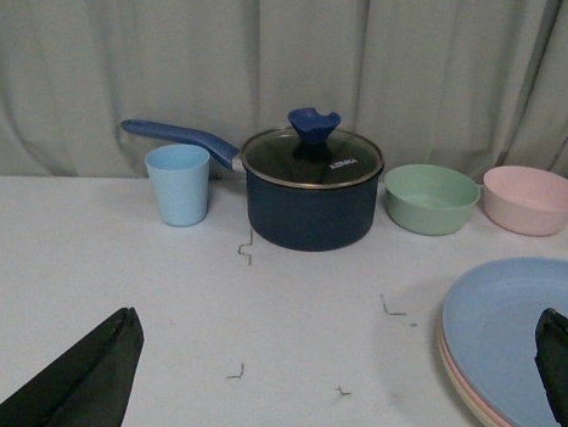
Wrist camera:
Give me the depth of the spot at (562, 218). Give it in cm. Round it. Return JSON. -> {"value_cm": 58}
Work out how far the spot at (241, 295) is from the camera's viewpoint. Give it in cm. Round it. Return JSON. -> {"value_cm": 50}
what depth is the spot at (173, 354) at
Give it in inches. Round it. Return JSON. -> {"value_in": 17}
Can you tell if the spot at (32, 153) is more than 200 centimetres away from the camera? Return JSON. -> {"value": false}
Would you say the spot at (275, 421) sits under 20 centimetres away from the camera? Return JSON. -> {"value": false}
